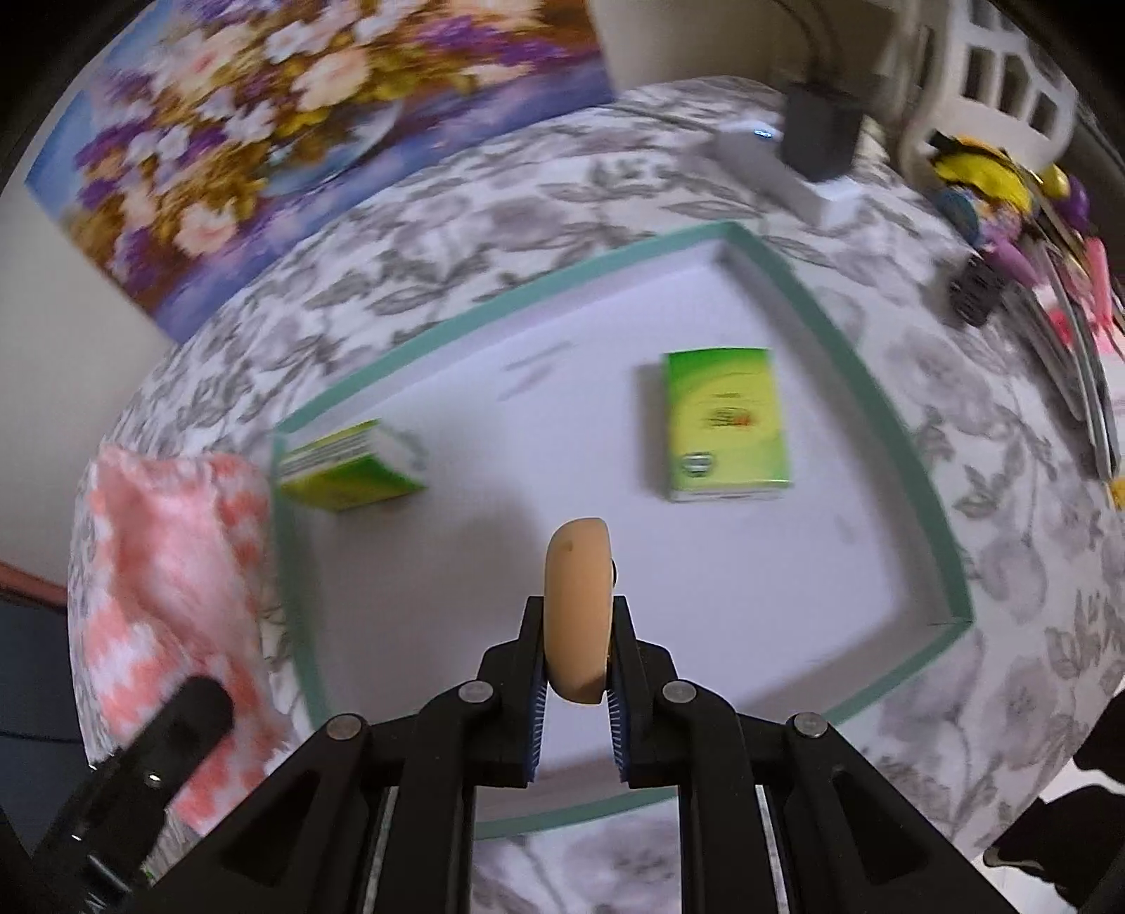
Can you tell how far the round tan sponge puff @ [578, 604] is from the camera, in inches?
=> 3.6 in
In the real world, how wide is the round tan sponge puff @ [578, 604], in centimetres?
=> 1.6 cm
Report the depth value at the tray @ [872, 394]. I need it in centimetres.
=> 15.4 cm
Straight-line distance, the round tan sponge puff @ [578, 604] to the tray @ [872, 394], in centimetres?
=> 16.1 cm
